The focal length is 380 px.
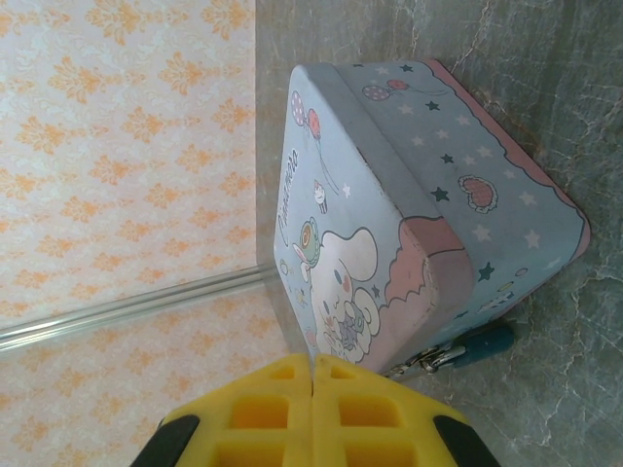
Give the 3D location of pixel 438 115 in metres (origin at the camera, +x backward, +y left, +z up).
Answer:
(-0.162, -0.053, 0.049)

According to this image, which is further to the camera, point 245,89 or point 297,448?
point 245,89

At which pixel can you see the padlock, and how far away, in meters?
(485, 344), 0.187 meters

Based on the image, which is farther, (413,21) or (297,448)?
(413,21)

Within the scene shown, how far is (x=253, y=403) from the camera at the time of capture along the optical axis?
7.1 cm

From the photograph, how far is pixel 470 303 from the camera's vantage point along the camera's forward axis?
132 mm

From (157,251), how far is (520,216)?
71.5 centimetres

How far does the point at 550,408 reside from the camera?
176 millimetres

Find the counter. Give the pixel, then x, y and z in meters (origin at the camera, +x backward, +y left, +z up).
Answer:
(544, 89), at (-0.145, -0.088, 0.054)

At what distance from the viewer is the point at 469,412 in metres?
0.235

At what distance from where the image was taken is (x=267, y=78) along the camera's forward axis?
0.475 metres

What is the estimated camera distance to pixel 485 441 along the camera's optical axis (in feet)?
0.744

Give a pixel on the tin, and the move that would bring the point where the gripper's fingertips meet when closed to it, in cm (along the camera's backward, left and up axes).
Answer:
[410,195], offset (-3.6, -3.2, 4.7)

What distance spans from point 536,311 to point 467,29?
0.132 metres

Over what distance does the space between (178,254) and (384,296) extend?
2.280ft

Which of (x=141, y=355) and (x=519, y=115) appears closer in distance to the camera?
(x=519, y=115)

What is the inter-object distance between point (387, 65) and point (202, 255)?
68.8 centimetres

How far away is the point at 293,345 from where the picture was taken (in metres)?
0.680

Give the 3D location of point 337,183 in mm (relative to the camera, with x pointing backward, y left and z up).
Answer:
(-159, -9, 20)

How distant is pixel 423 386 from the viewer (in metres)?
0.281
